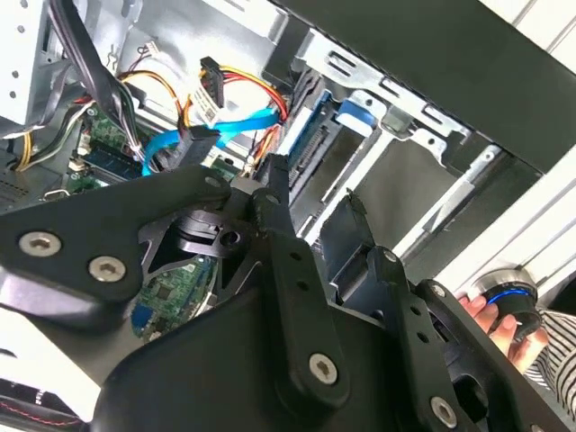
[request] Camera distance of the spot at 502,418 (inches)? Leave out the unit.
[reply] 3.1
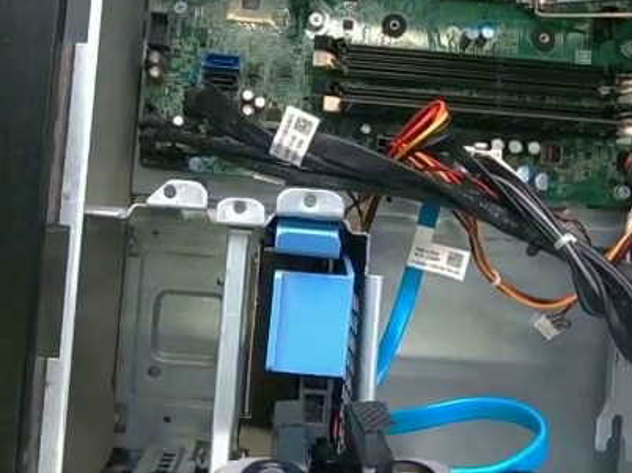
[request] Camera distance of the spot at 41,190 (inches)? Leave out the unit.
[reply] 5.6
